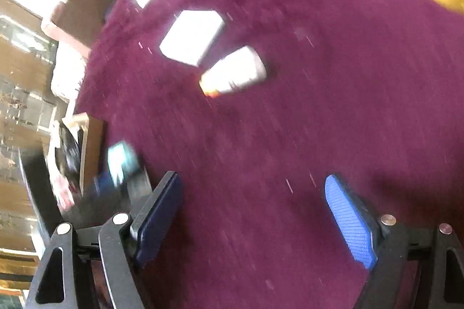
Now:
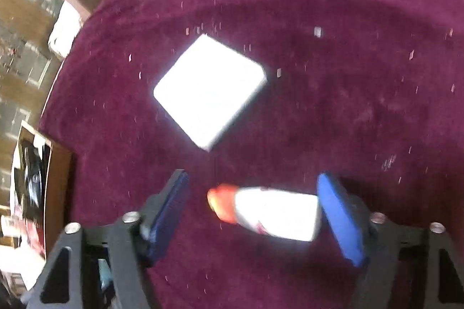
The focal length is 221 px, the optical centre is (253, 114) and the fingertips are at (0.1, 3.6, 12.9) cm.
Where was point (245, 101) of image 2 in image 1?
[215, 33]
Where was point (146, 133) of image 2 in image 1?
[158, 77]
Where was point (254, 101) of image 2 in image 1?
[219, 32]
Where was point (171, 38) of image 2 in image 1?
[166, 24]
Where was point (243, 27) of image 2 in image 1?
[207, 2]
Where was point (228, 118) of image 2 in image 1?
[207, 44]
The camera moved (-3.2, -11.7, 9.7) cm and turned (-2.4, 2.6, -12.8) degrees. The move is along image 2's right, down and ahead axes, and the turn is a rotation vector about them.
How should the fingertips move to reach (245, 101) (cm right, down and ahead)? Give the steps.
In image 1: (215, 33)
Lens distortion: too large to triangulate
Estimated depth: about 16.4 cm
Right of the camera = (x - centre x) * depth / focal length = (245 - 253) * 16.4 / 221 = -0.6 cm
Down from the camera = (y - centre y) * depth / focal length = (101 - 114) * 16.4 / 221 = -1.0 cm
Offset = (right, down, depth) - fingertips = (-0.6, -1.0, 16.4) - (0.1, 3.6, 12.9) = (-0.7, -4.6, 3.5) cm
Is that point where the fingertips would close? no
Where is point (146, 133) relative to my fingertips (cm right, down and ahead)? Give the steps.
In image 1: (158, 77)
Lens distortion: too large to triangulate
Estimated depth: about 19.5 cm
Right of the camera: about -10.3 cm
Down from the camera: about 1.8 cm
Offset = (right, down, depth) - fingertips = (-10.3, 1.8, 19.5) - (0.1, 3.6, 12.9) = (-10.4, -1.8, 6.6) cm
Is that point where the fingertips would close? no
